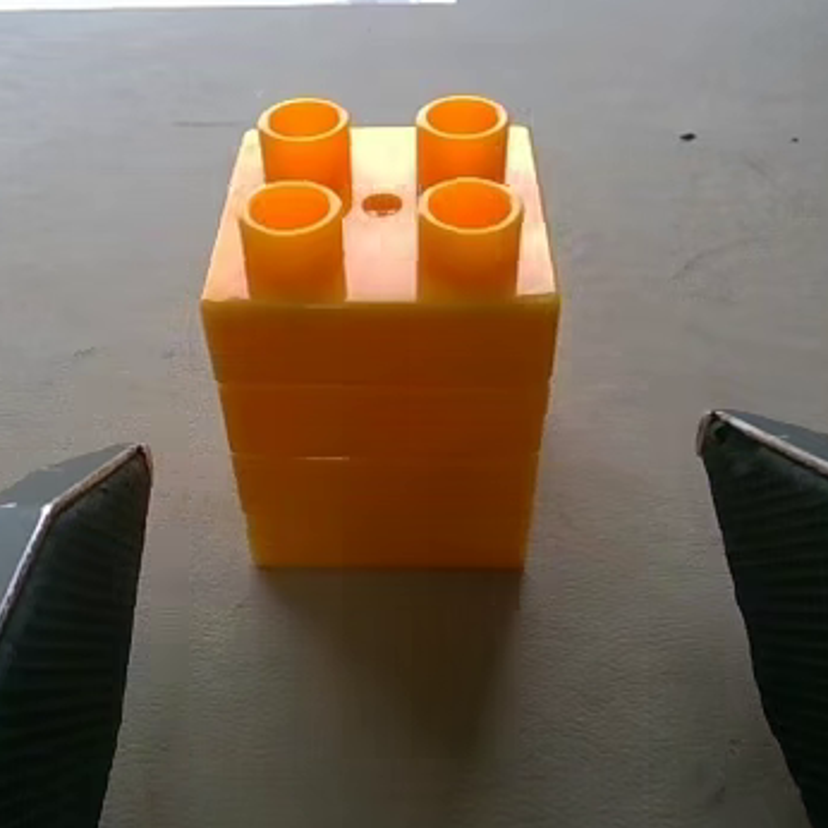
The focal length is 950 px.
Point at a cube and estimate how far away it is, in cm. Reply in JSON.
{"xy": [381, 357], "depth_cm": 9.5}
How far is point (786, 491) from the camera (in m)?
0.084
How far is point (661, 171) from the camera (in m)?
0.185
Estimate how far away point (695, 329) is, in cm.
14.8
